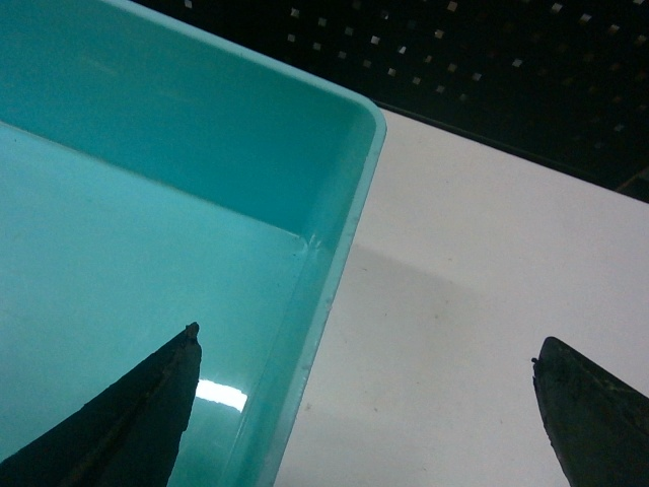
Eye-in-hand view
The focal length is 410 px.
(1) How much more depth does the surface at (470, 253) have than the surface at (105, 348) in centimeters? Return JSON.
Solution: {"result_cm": 6.6}
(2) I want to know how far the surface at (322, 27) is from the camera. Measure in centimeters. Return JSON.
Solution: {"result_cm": 49.8}
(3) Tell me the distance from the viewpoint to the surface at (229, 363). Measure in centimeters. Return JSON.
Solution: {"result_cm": 19.2}
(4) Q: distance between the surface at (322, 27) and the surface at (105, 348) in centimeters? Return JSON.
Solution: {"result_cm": 45.8}
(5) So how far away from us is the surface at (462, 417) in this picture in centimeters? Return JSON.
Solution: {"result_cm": 20.4}
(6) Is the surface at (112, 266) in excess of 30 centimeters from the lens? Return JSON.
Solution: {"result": false}
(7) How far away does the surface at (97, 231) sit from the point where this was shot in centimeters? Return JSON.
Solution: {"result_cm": 20.6}
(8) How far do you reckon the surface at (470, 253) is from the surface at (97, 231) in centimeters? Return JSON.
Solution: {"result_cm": 20.9}
